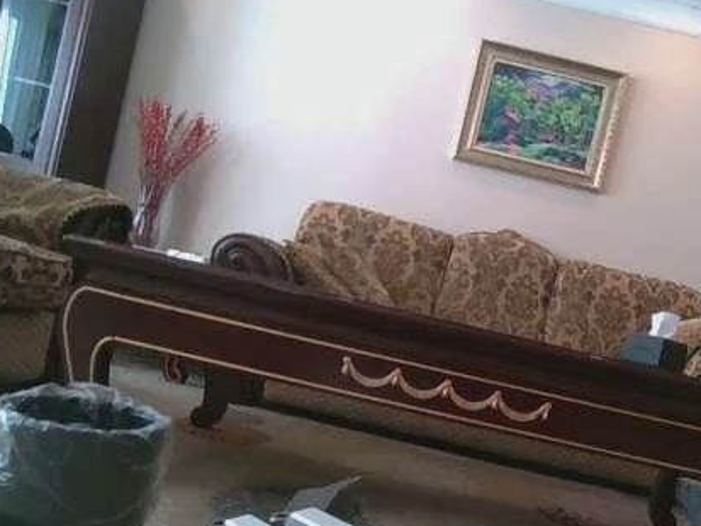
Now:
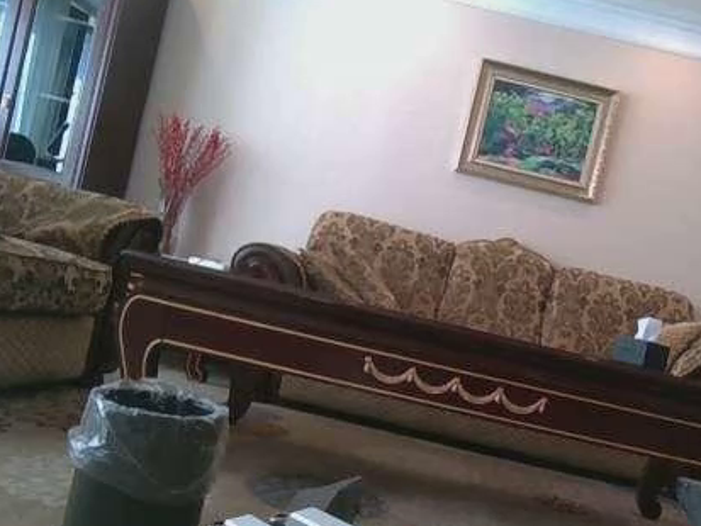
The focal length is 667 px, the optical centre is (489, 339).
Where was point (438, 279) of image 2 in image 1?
[435, 273]
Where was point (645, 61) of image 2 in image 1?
[655, 43]
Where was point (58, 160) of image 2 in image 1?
[36, 149]
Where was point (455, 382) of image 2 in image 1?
[446, 385]
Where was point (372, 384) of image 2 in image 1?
[352, 388]
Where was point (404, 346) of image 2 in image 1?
[391, 346]
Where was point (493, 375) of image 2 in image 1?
[489, 378]
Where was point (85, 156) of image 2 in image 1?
[59, 144]
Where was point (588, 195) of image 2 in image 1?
[593, 185]
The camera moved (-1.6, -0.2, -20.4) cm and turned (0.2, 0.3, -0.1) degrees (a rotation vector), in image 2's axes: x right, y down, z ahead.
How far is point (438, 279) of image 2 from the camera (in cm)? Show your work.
In image 1: (435, 273)
Lens distortion: small
Corrected for the turn = (435, 273) rotated by (-0.2, -0.3, 0.1) degrees = (432, 275)
Disparity in x = 432 - 438 = -6 px, too small to triangulate
Estimated depth ≈ 347.5 cm
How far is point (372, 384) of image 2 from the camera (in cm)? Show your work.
In image 1: (352, 388)
Lens distortion: small
Corrected for the turn = (352, 388) rotated by (-0.2, -0.3, 0.1) degrees = (348, 390)
Disparity in x = 348 - 372 = -24 px
Pixels from centre = 348 - 489 = -141 px
Depth = (focal length * move right - pixels from centre * move ahead) / disparity = (667 * (-1.6) - (-141) * (-20.4)) / (-24) = (-1067.2 - 2876.4) / (-24) = -3943.6 / (-24) = 164.3 cm
